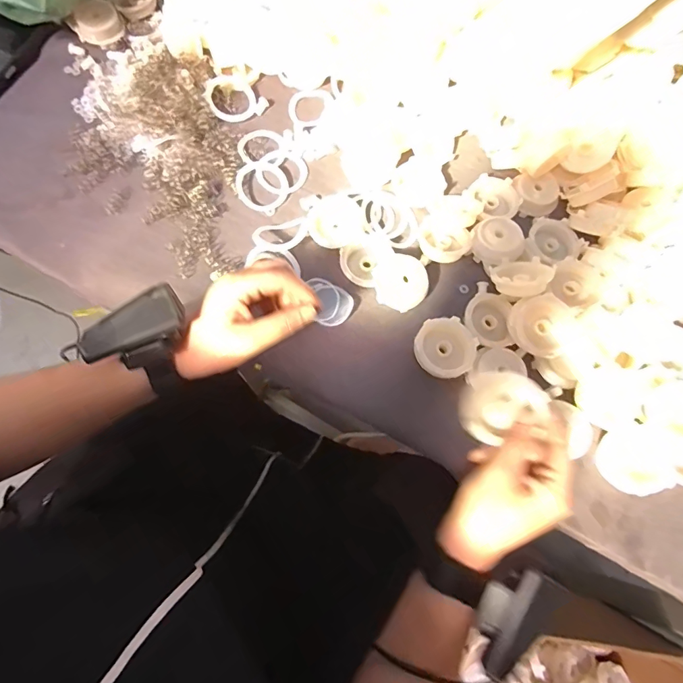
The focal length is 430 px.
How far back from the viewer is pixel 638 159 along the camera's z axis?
46.4 cm

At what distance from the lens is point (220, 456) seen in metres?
0.546

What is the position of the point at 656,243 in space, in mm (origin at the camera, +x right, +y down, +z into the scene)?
(319, -99, 431)

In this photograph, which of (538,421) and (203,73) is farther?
(203,73)

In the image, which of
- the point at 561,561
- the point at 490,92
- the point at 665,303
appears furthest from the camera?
the point at 561,561

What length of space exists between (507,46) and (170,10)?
393mm

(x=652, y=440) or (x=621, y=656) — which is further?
(x=621, y=656)

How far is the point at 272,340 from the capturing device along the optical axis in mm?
316

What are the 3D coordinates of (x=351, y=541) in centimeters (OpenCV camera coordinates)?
(1.3, 24.2, 51.6)

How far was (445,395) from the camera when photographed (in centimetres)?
38.6

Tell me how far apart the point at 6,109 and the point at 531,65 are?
0.585m

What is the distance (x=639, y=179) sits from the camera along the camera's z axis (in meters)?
0.460

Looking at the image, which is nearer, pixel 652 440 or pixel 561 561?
pixel 652 440

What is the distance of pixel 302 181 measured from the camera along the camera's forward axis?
0.456m

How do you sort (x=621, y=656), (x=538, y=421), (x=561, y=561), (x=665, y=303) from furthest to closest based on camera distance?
1. (x=561, y=561)
2. (x=621, y=656)
3. (x=665, y=303)
4. (x=538, y=421)

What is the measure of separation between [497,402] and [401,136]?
317 mm

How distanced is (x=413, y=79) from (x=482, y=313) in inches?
11.01

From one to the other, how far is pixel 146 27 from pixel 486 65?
1.313 feet

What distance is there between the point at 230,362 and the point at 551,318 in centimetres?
28.4

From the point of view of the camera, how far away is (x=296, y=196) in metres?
0.449

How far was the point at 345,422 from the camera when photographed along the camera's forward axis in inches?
44.82

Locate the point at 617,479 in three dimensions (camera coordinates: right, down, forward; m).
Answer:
(0.243, 0.122, 0.375)

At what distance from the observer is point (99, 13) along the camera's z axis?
1.608ft
